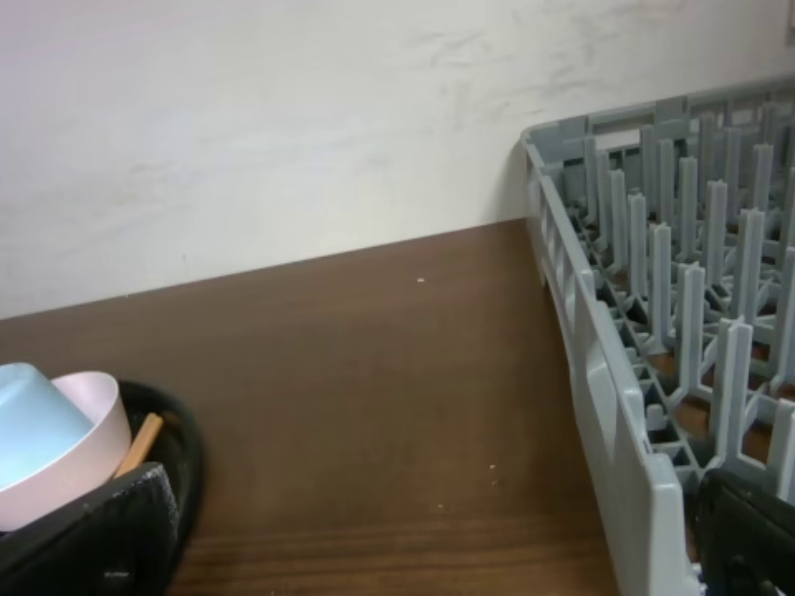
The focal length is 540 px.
Question: Would the cup have to shift to the right or to the left to be centred horizontally in the shot?
Options: right | left
Answer: right

Question: Is the bowl near <5, 507> farther from the gripper's fingertips than 90 centimetres, taking the shortest straight path?
Options: No | Yes
Answer: No

Question: Will the fingertips stop short of the cup if the gripper is pushed forward 11 centimetres?
Options: Yes | No
Answer: Yes

